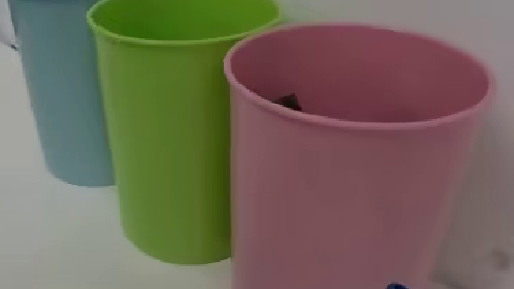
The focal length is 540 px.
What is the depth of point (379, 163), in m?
0.287
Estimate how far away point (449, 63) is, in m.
0.364
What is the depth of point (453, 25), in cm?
39.1
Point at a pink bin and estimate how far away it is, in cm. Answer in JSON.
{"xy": [377, 154], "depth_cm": 28.3}
